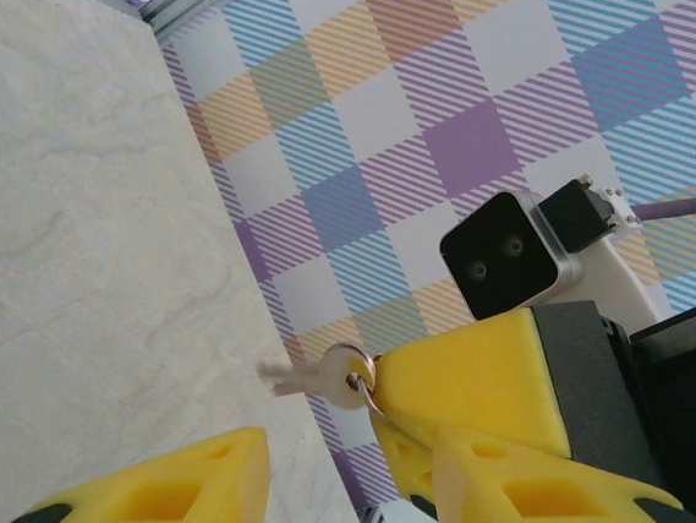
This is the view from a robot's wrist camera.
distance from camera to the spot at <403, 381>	10.5 cm
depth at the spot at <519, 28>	53.5 cm
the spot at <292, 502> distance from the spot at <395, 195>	37.2 cm
